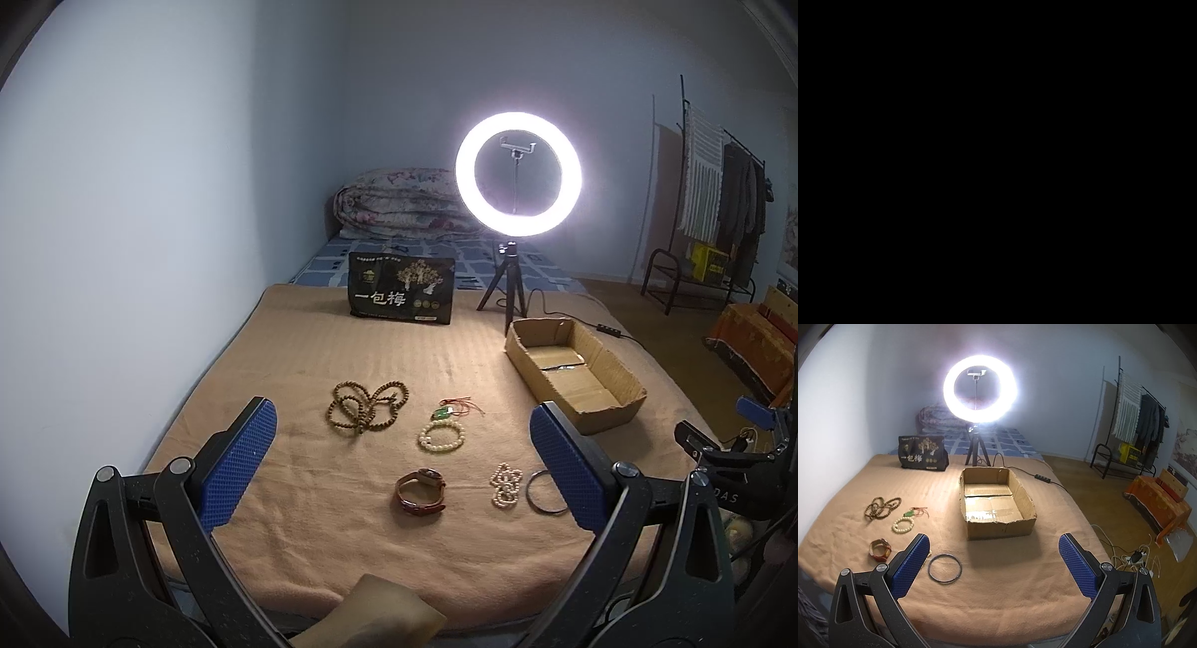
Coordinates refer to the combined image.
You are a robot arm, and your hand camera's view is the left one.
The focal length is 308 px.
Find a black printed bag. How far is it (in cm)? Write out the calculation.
Location: (400, 294)
Endpoints: (347, 285), (454, 292)
Apparent size = sqrt((454 - 347)**2 + (292 - 285)**2) = 107 px
Actual size ~ 23.4 cm
Depth = focal length * actual size / apparent size = 308 * 23.4 / 107 = 67.4 cm
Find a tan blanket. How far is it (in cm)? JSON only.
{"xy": [310, 368], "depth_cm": 52.0}
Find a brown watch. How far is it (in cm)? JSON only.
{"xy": [420, 490], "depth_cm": 32.2}
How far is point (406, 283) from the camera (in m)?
0.662
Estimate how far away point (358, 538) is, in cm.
26.3
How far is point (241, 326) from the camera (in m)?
0.640
